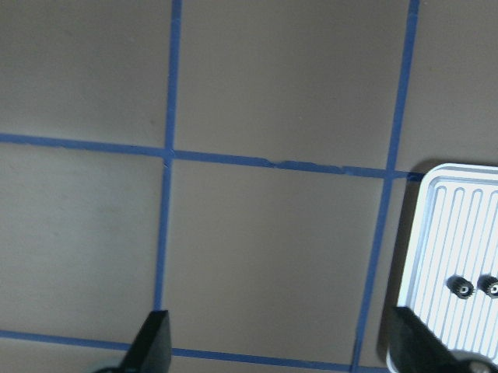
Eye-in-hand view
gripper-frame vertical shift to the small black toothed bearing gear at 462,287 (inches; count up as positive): -3.3
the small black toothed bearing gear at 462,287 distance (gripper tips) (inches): 13.5
